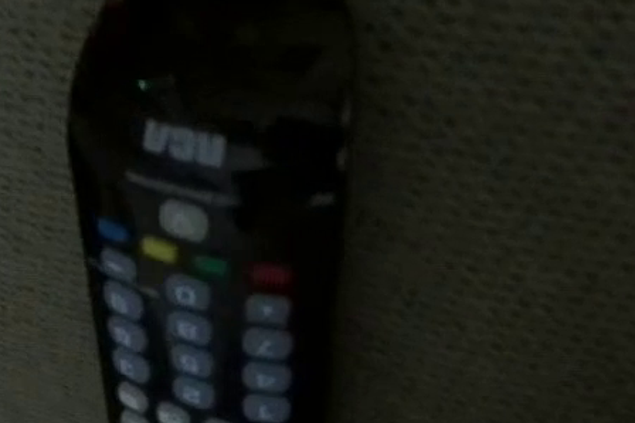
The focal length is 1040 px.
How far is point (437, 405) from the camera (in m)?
0.211
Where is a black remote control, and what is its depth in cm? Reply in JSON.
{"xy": [211, 87], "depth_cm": 16.3}
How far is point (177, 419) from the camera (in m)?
0.203
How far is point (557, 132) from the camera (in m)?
0.163
